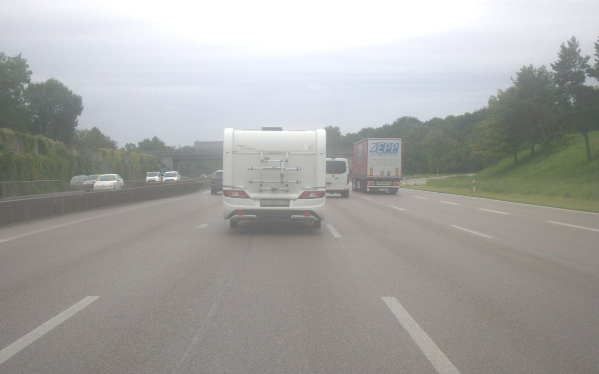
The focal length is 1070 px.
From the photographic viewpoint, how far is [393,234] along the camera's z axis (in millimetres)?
25510

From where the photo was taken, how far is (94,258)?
17.9 meters

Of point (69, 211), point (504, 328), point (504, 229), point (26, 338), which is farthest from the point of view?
point (69, 211)

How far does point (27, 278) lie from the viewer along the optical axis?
1454 centimetres

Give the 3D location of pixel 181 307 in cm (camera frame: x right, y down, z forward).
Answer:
(-128, 136, 1173)

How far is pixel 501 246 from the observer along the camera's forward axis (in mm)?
21428

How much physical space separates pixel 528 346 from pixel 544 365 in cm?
99

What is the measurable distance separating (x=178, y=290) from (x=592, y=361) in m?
6.07

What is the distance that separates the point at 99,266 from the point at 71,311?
5363 mm

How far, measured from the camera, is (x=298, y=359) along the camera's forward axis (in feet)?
28.3

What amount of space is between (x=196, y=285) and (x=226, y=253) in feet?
16.6

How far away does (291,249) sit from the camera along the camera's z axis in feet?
66.6

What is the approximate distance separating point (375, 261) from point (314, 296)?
5242mm

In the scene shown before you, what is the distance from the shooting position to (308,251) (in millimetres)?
19865

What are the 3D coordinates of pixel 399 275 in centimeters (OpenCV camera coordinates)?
(146, 132, 1538)

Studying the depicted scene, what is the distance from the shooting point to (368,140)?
2945 inches

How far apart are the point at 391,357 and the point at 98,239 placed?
14.7 metres

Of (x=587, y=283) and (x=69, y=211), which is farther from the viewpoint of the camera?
(x=69, y=211)

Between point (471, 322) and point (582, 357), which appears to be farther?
point (471, 322)

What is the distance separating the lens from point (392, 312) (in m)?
11.4

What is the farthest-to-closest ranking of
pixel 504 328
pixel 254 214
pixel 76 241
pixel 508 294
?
pixel 254 214
pixel 76 241
pixel 508 294
pixel 504 328

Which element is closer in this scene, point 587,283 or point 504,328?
point 504,328

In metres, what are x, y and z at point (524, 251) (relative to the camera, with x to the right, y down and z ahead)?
(4.33, 1.29, 20.40)
